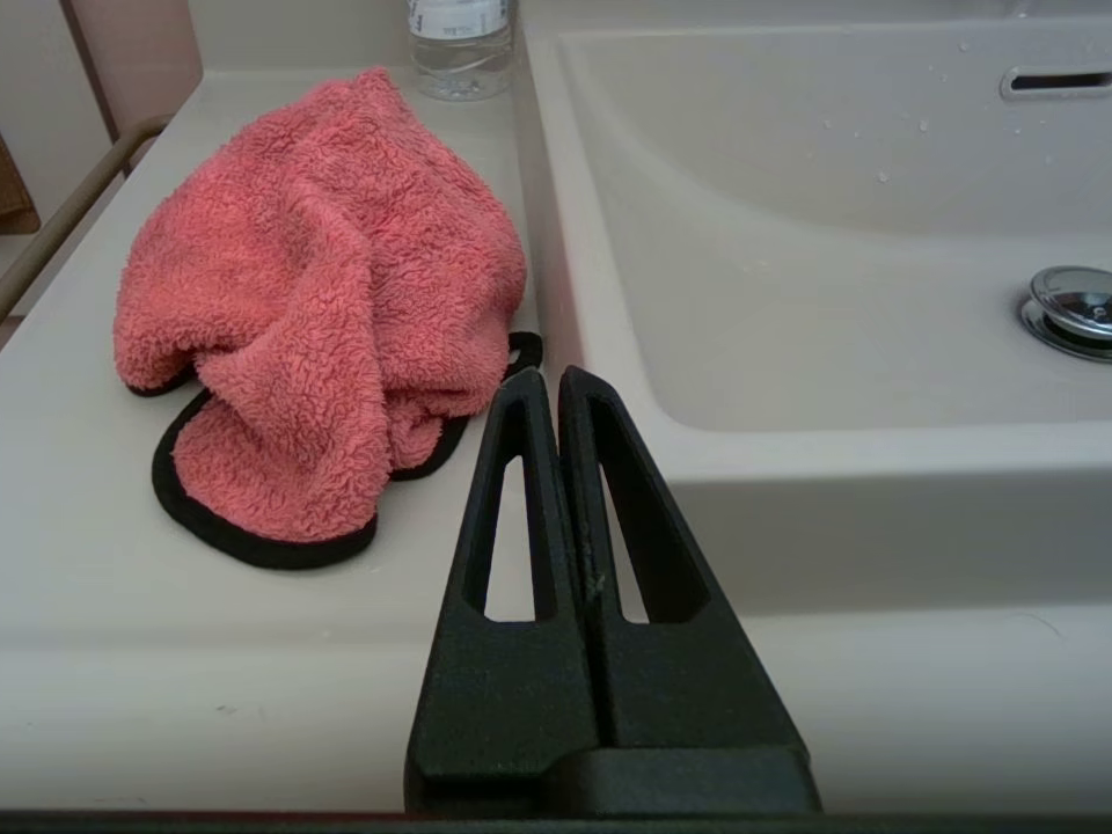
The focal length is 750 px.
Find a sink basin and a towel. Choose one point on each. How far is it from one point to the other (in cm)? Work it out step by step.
Sink basin: pixel (811, 192), depth ≈ 46.3 cm
Towel: pixel (322, 285), depth ≈ 21.3 cm
Offset across the image ≈ 27.0 cm
Depth offset = 46.3 - 21.3 = 25.0 cm
Total distance = sqrt(offset across the image^2 + depth offset^2) = sqrt(27.0^2 + 25.0^2) = 36.8 cm
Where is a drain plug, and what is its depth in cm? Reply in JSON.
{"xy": [1094, 314], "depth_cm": 39.6}
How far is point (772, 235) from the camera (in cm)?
46.7
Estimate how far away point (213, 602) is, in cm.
21.0
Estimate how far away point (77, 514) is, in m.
0.235
